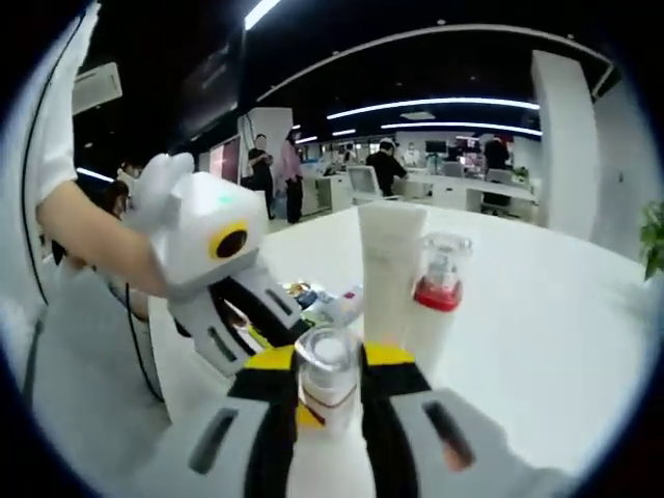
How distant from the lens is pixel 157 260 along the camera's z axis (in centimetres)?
9.5

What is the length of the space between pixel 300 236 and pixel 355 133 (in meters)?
5.036

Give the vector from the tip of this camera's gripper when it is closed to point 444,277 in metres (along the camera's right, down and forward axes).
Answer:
(0.072, -0.034, 0.013)

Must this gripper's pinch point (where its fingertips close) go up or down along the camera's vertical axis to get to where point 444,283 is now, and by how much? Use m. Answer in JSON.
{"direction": "up", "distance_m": 0.029}

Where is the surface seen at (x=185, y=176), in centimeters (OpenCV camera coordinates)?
(-8.3, -4.1, 10.0)

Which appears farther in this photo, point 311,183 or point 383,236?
point 311,183

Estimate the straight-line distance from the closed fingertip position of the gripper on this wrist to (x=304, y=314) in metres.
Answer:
0.212

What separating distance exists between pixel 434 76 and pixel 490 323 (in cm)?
429.4

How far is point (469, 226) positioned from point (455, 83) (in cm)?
401.8

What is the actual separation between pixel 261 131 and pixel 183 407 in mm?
5212

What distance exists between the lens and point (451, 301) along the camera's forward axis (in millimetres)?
138

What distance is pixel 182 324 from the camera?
0.109m

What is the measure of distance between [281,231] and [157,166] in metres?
0.687

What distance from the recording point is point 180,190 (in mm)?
91

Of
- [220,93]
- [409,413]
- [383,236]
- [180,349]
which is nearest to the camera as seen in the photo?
[409,413]

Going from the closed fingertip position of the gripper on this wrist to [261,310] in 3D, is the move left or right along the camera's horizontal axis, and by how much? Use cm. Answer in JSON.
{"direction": "left", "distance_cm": 6.2}

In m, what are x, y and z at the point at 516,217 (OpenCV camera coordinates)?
(2.795, -0.461, 2.348)

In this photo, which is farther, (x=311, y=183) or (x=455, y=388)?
(x=311, y=183)

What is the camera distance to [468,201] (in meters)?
1.955

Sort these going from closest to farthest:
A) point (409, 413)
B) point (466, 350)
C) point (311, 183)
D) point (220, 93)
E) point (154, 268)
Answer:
1. point (409, 413)
2. point (154, 268)
3. point (466, 350)
4. point (220, 93)
5. point (311, 183)

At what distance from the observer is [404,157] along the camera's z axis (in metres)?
4.883

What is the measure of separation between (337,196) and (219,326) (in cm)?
312.3

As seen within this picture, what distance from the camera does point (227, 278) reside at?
0.145m

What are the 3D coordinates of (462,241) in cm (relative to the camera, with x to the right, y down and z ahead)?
(9.9, -0.5, 14.2)

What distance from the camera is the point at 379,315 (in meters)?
0.196

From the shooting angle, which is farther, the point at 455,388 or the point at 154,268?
the point at 455,388

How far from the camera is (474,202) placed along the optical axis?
2.126 metres
